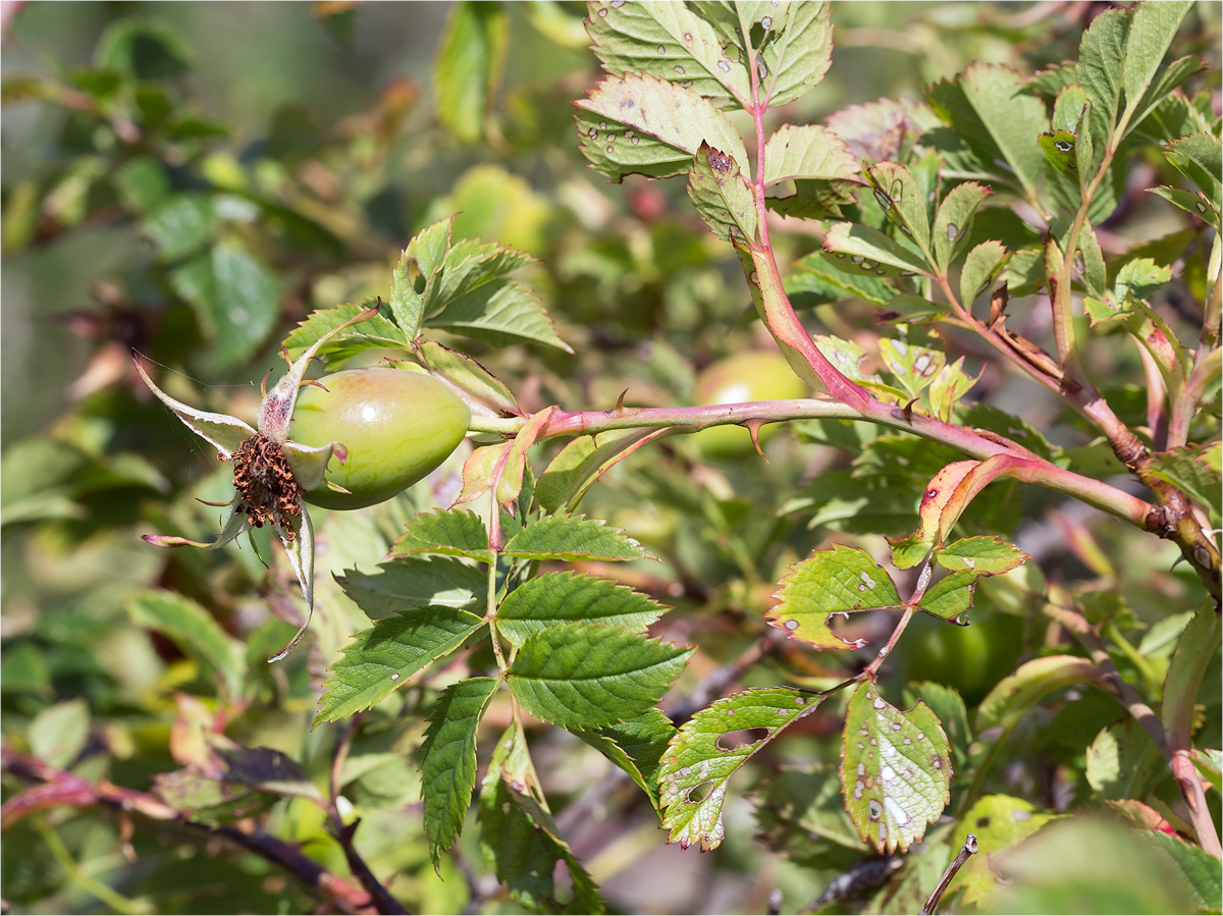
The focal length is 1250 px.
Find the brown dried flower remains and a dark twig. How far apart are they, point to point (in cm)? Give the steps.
Brown dried flower remains: at (265, 483), depth ~ 12.8 cm
Dark twig: at (950, 873), depth ~ 12.4 cm
Offset across the image ~ 7.9 cm
Depth offset = 12.8 - 12.4 = 0.4 cm
Straight-line distance = sqrt(offset across the image**2 + depth offset**2) = sqrt(7.9**2 + 0.4**2) = 7.9 cm
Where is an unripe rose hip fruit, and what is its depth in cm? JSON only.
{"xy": [378, 431], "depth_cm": 12.6}
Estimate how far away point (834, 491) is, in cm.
17.7
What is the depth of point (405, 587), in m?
0.145
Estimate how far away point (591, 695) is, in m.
0.128
